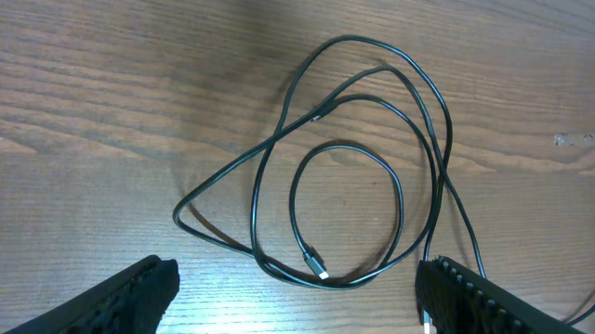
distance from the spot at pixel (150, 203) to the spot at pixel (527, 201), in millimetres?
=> Straight line: 417 millimetres.
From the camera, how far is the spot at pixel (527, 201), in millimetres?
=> Maybe 363 millimetres.
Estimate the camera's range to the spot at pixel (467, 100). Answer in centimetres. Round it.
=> The depth is 35 centimetres.
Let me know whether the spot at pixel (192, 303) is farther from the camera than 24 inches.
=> no
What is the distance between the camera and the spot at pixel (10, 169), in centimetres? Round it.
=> About 22 centimetres.
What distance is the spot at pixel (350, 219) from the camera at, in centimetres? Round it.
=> I'd estimate 30 centimetres.
